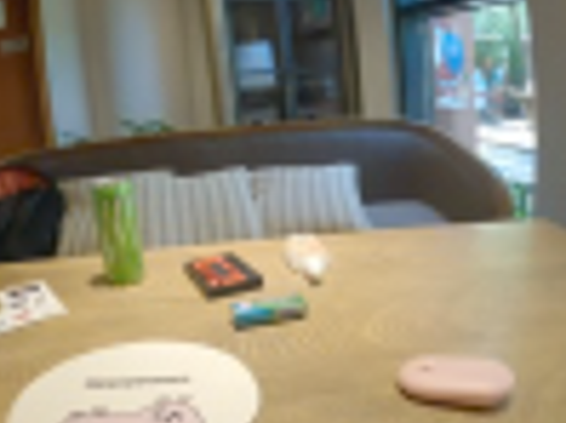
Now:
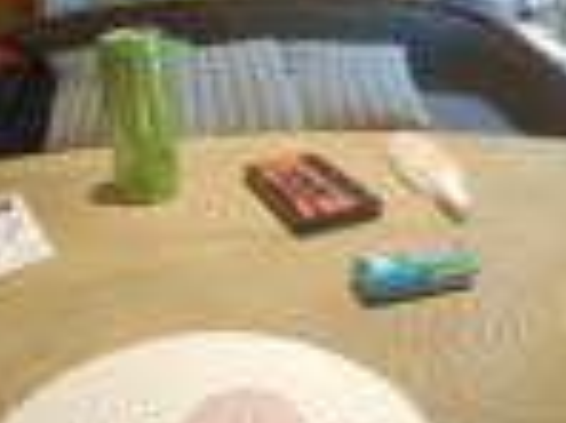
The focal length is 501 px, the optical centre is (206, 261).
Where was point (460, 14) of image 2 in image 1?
[404, 129]
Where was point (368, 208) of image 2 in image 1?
[254, 281]
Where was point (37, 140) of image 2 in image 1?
[50, 249]
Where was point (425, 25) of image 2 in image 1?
[374, 143]
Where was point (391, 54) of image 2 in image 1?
[341, 173]
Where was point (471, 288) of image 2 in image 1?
[305, 318]
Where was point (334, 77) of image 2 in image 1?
[290, 197]
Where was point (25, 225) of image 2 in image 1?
[48, 298]
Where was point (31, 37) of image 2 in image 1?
[43, 165]
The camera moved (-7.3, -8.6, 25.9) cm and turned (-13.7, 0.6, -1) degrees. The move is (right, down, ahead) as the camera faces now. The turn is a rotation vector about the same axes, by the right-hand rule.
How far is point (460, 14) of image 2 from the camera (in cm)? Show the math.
Match in image 1: (404, 129)
Lens distortion: too large to triangulate
Estimated depth ≈ 123.7 cm
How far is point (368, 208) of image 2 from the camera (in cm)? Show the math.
Match in image 1: (254, 281)
Lens distortion: too large to triangulate
Estimated depth ≈ 38.6 cm
